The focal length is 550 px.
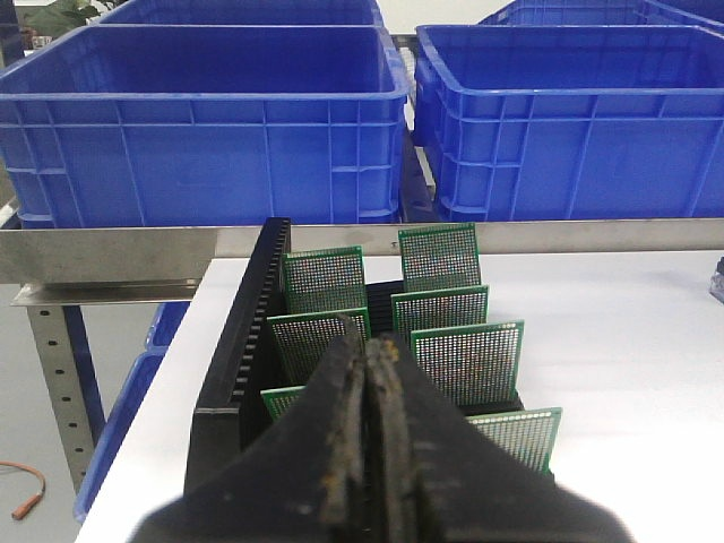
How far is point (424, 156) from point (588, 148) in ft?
0.816

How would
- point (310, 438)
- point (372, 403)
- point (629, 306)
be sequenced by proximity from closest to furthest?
point (310, 438) → point (372, 403) → point (629, 306)

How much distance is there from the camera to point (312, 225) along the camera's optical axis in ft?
2.003

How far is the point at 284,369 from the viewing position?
366 mm

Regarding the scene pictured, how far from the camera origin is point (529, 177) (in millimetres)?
603

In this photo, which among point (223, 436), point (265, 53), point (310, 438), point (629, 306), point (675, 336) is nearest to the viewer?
point (310, 438)

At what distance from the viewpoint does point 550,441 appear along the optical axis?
0.258 m

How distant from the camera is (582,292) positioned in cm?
54.8

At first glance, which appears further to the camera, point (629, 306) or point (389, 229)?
point (389, 229)

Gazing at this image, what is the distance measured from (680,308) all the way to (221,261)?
1.511ft

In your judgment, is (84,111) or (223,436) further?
(84,111)

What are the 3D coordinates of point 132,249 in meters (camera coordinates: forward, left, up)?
(0.613, 0.253, -0.003)

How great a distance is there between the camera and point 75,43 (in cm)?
74.8

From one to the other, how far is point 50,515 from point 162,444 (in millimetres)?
1114

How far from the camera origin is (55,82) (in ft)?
2.251

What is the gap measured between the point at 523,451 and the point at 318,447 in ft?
0.708

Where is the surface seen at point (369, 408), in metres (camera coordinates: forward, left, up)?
(0.111, -0.001, -0.033)

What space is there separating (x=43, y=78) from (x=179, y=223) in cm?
25.2

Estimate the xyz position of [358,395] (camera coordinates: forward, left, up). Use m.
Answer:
(0.105, 0.001, -0.028)

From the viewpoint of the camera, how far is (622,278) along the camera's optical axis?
572mm

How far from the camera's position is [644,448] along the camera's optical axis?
0.358 meters

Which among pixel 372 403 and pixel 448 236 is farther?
pixel 448 236

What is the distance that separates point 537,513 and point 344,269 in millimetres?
356
